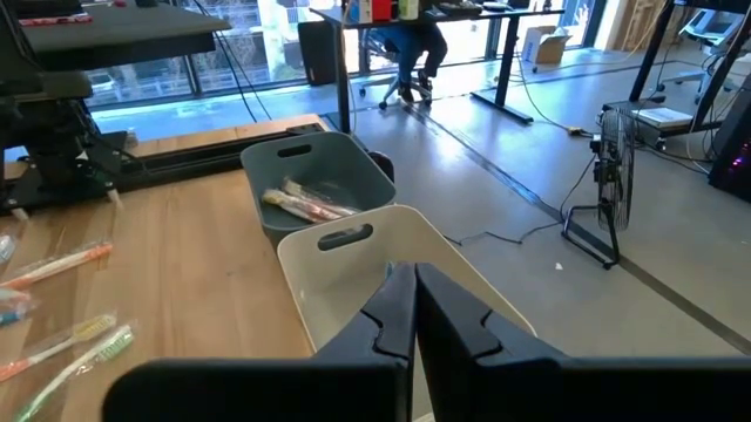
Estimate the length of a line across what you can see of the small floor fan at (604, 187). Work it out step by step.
True size ≈ 65.9 cm
Endpoints: (589, 254), (623, 111)
Size in the image = √((623 − 589)² + (254 − 111)²) = 147 px
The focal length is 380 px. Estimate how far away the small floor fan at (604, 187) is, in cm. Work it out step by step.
Distance from the camera = focal length × true size ÷ size in the image = 380 × 65.9 ÷ 147 = 170.4 cm
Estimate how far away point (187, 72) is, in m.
3.251
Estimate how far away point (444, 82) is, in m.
3.676
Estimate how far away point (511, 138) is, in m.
2.715
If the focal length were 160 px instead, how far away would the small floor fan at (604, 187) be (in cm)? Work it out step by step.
Distance from the camera = focal length × true size ÷ size in the image = 160 × 65.9 ÷ 147 = 71.7 cm
